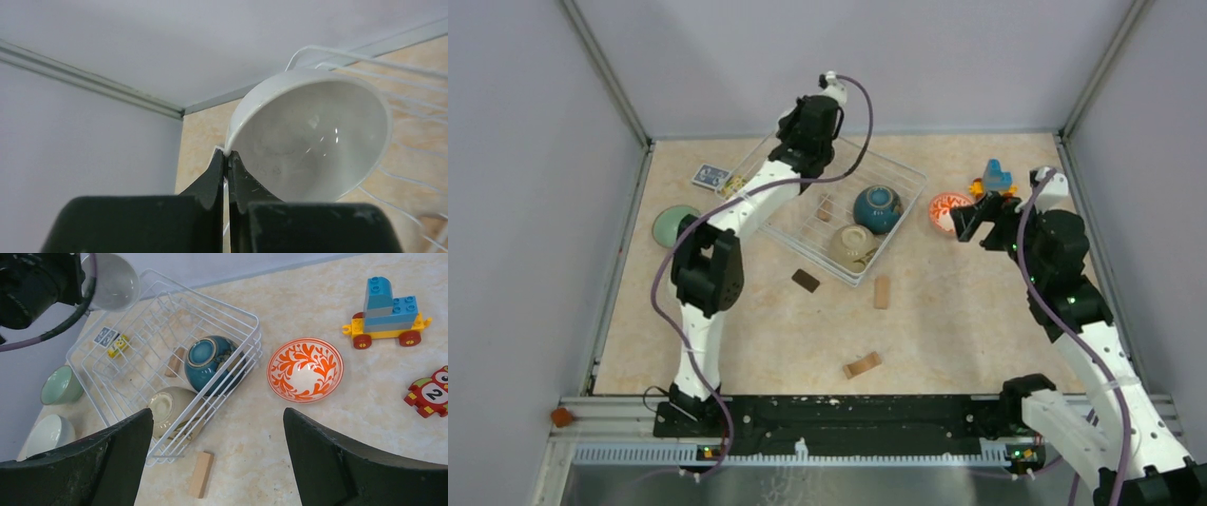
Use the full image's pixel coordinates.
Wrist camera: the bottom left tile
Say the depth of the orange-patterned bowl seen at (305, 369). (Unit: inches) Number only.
15.8
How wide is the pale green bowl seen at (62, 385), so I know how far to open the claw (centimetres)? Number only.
11.2
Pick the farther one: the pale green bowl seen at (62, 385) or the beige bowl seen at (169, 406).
pale green bowl
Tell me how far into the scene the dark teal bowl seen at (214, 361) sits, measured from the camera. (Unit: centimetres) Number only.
39.6
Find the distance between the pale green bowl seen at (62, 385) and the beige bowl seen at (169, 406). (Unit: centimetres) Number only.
45.1
